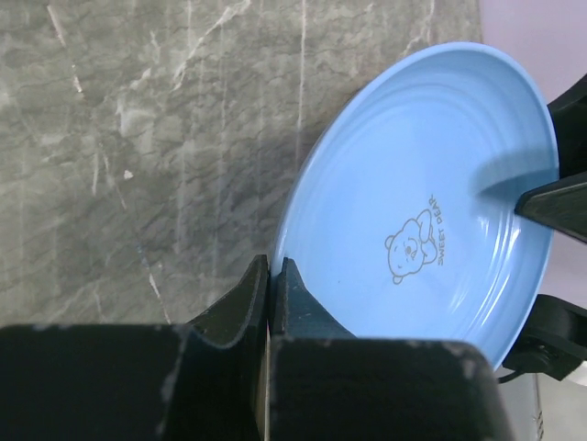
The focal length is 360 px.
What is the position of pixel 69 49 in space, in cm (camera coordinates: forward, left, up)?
(19.9, 12.5, 9.7)

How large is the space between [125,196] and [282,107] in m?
0.148

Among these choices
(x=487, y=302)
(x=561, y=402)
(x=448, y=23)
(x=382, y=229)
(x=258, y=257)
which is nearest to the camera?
(x=258, y=257)

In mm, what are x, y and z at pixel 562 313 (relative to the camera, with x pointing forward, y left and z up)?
(410, -312, -105)

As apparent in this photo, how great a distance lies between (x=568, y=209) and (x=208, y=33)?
24.9 cm

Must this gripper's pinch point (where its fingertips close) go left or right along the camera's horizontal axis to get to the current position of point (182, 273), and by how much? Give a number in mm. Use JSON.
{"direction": "left", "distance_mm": 70}

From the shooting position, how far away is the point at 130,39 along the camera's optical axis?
0.721ft

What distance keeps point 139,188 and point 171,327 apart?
21.3 cm

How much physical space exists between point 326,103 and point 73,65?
0.207m

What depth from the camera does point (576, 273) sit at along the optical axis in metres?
0.648

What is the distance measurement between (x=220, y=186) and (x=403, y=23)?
313 mm

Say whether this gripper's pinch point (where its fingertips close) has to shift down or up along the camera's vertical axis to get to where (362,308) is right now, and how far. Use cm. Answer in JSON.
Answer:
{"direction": "down", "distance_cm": 2.6}

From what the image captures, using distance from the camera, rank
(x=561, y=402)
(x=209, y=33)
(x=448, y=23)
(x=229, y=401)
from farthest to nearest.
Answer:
(x=561, y=402)
(x=448, y=23)
(x=209, y=33)
(x=229, y=401)

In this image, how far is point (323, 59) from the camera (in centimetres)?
33.0

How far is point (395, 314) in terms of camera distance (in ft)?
0.652

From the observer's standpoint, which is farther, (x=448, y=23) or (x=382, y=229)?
(x=448, y=23)

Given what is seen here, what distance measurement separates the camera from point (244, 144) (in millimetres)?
277

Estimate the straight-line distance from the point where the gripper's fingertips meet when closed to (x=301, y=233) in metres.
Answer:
0.016

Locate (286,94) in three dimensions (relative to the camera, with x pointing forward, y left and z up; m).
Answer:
(0.303, 0.005, 0.108)

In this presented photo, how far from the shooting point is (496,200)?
21.7cm

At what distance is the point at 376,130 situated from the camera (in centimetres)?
15.9

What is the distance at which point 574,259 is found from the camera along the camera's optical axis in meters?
0.642

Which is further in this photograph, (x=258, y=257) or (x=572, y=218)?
(x=572, y=218)

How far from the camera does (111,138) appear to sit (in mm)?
214

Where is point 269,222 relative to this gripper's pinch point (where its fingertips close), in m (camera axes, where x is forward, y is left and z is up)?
(0.145, 0.013, 0.018)

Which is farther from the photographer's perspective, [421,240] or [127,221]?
[127,221]

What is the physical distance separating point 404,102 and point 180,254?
0.170 m
